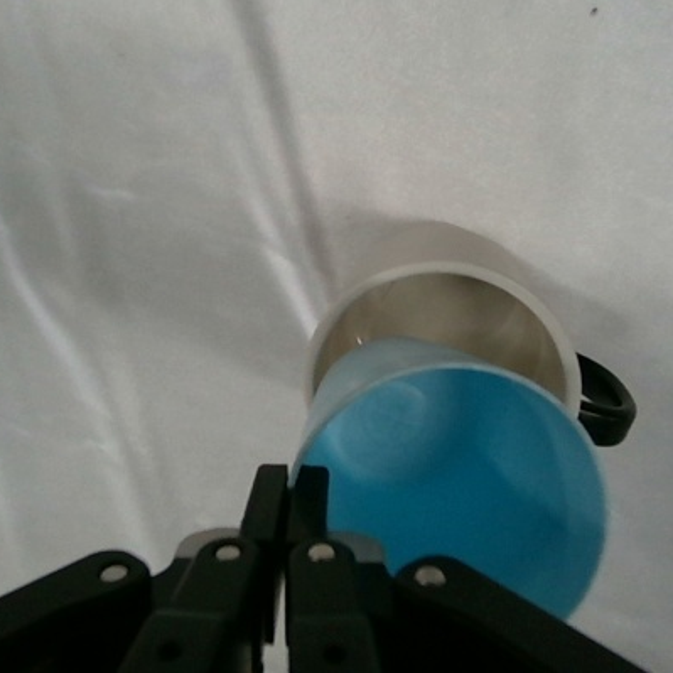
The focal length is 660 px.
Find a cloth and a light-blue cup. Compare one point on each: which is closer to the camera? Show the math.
Cloth: pixel (112, 108), depth: about 30.3 cm
Light-blue cup: pixel (452, 457), depth: about 23.1 cm
Comparison: 23.1 < 30.3
Closer: light-blue cup
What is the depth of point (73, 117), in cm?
30.7
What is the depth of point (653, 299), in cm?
29.3
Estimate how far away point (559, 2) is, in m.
0.266
